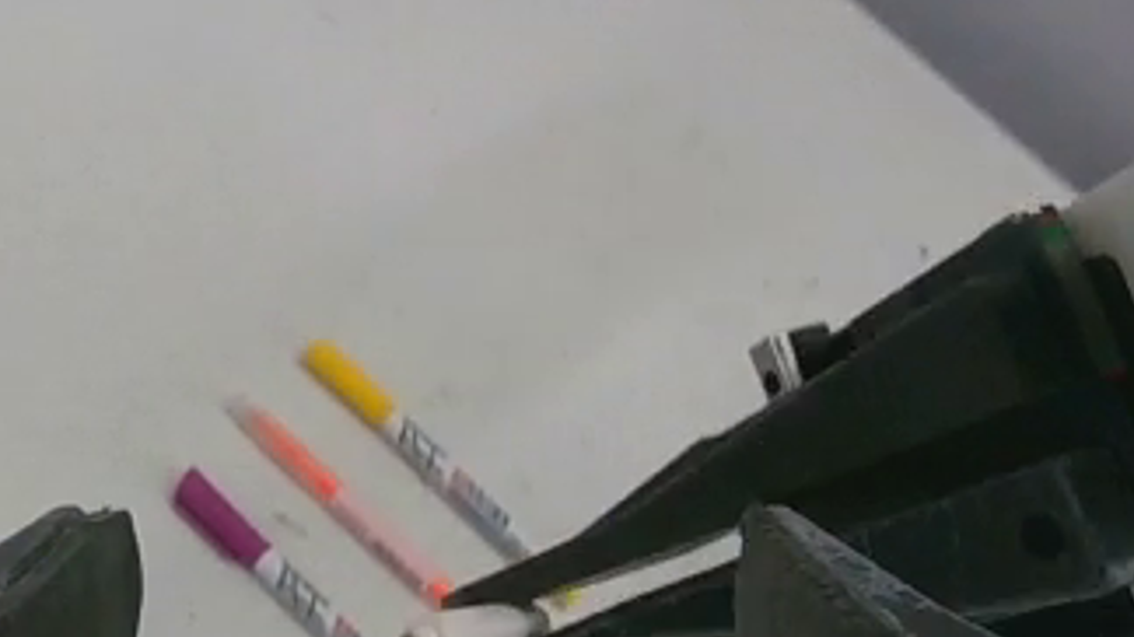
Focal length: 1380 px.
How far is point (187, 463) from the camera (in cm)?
50.5
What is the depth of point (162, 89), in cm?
59.5
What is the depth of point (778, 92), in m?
0.719
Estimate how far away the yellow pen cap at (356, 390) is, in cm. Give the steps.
True span ≈ 4.3 cm
Endpoints: (308, 346), (388, 419)
Span in pixels = √((388 - 308)² + (419 - 346)²) = 108 px
Depth = focal length × true span / span in pixels = 1380 × 4.3 / 108 = 54.9 cm
